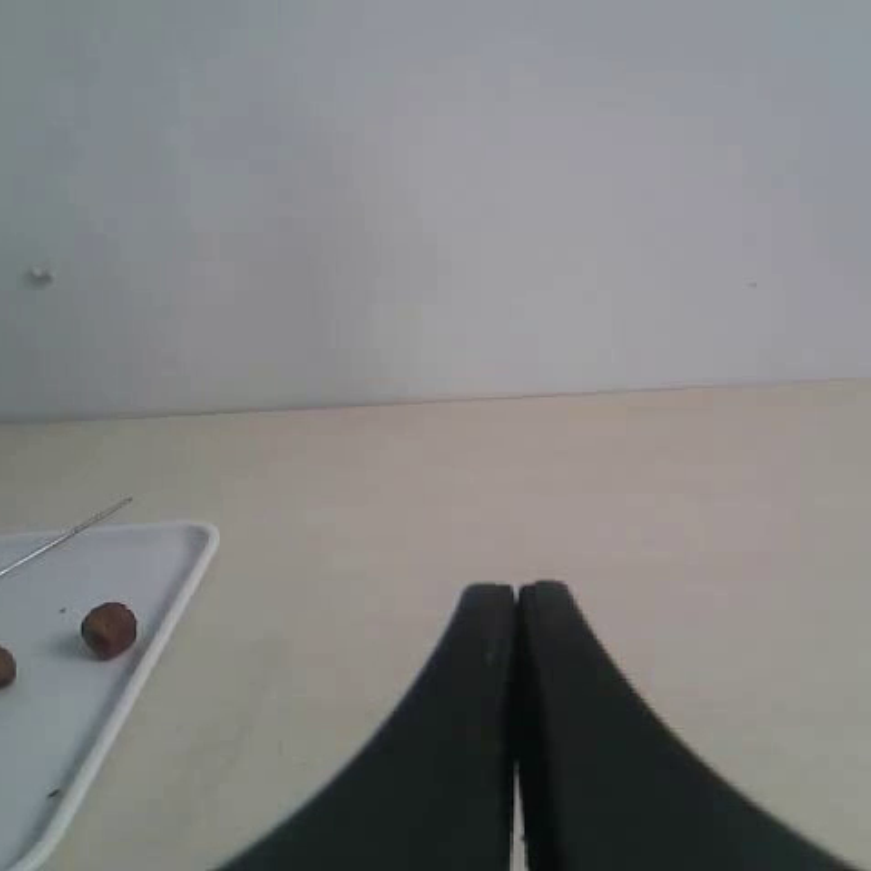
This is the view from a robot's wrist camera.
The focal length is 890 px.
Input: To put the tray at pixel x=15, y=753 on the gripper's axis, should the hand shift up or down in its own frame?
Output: Down.
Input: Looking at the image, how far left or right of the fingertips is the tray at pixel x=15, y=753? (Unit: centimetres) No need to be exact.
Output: 21cm left.
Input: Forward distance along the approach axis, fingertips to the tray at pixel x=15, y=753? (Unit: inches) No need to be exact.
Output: About 9in.
